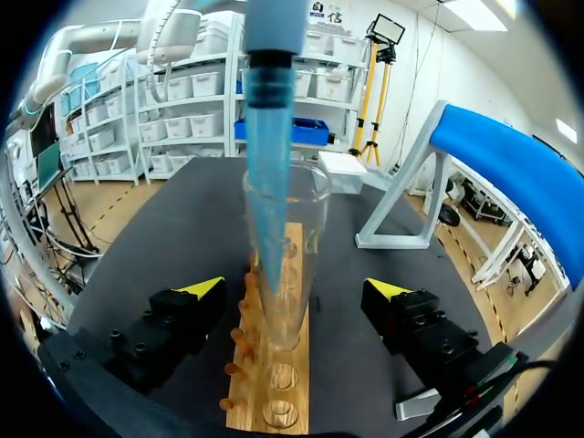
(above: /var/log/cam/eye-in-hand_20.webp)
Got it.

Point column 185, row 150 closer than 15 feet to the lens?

Yep

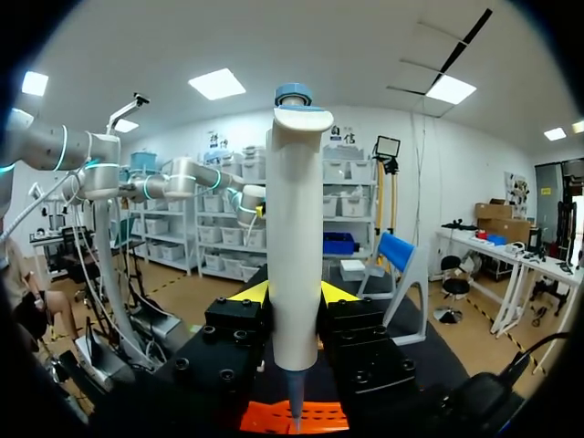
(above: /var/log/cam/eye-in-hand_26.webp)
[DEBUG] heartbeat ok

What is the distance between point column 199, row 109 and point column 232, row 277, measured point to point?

8.8 feet or so.

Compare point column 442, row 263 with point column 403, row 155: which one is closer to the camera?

I'd say point column 442, row 263.

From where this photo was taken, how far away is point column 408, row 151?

Depth: 8.1 feet.

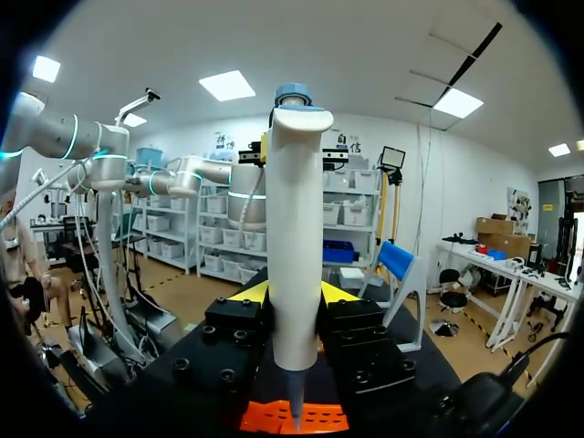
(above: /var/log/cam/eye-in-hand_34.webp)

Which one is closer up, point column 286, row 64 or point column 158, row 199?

Pretty sure it's point column 286, row 64.

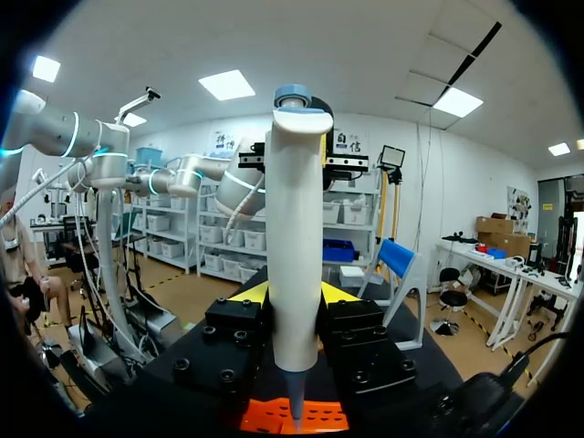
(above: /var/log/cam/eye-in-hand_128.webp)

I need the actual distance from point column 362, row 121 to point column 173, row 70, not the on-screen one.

Best guess: 9.0 feet.

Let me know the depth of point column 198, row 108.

Maybe 8.4 feet.

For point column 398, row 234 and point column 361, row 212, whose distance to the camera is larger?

Point column 398, row 234, it's more distant.

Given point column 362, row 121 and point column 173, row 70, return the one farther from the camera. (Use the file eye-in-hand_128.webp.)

Point column 362, row 121.

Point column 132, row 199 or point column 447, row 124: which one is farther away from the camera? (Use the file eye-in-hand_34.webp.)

That would be point column 132, row 199.

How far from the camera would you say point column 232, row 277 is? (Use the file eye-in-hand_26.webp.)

Roughly 7.8 feet from the viewpoint.

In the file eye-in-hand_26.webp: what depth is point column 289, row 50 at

4.6 feet.

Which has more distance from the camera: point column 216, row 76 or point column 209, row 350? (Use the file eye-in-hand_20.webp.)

Point column 216, row 76 is the more distant one.

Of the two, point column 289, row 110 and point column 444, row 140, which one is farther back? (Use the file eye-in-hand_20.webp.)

Point column 444, row 140, it's more distant.

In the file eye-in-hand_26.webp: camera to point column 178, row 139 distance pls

The depth is 9.9 feet.

